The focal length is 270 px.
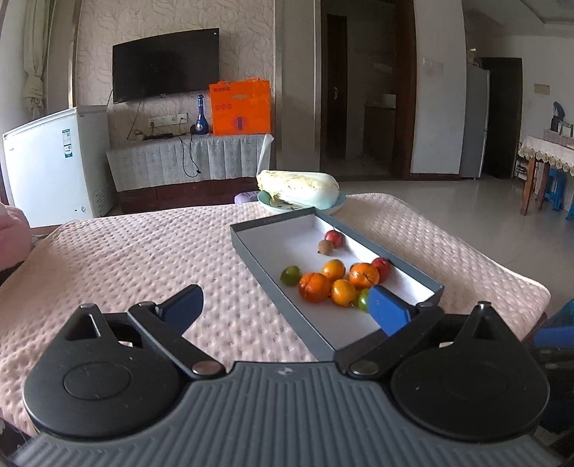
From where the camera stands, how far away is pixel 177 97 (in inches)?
75.35

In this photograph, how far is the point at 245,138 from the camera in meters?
1.766

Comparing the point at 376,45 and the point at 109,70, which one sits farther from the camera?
the point at 376,45

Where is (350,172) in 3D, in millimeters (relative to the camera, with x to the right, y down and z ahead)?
(697, -577, 2838)

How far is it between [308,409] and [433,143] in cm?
311.4

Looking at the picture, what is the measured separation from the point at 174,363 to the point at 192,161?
1883mm

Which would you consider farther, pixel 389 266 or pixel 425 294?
pixel 389 266

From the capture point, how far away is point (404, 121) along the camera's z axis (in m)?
2.496

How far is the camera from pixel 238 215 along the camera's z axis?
1.965 feet

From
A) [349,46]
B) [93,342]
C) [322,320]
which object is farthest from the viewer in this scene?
[349,46]

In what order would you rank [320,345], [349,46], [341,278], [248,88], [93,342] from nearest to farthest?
[93,342] → [320,345] → [341,278] → [248,88] → [349,46]

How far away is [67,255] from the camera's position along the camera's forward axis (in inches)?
16.51

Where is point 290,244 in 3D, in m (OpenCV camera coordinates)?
(0.007, 0.033, 0.475)

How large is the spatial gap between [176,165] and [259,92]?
76.5cm

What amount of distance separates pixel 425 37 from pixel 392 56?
1217mm

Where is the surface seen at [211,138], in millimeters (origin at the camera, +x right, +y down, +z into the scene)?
(-515, -603, 1738)

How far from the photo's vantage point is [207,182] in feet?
6.078

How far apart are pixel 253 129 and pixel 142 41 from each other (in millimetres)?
1278

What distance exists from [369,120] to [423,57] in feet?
4.436

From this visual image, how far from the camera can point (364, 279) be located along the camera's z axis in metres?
0.331

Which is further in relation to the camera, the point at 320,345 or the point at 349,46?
the point at 349,46

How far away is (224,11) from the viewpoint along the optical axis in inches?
65.82

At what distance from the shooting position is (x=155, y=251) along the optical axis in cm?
45.7
